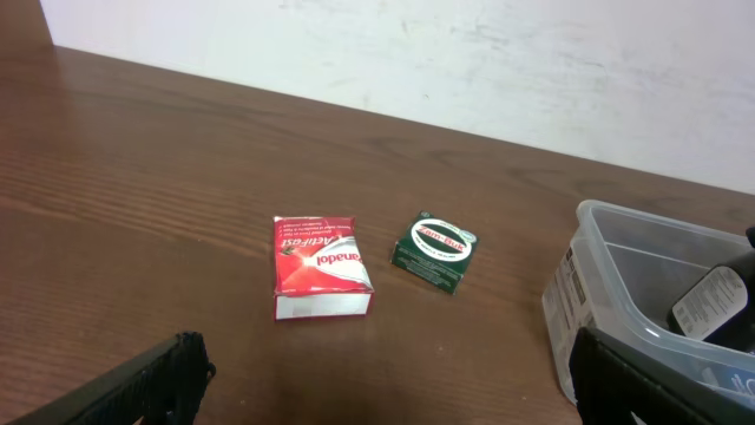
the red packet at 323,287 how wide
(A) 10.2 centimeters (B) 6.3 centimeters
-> B
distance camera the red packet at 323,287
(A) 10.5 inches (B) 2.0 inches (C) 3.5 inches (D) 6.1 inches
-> A
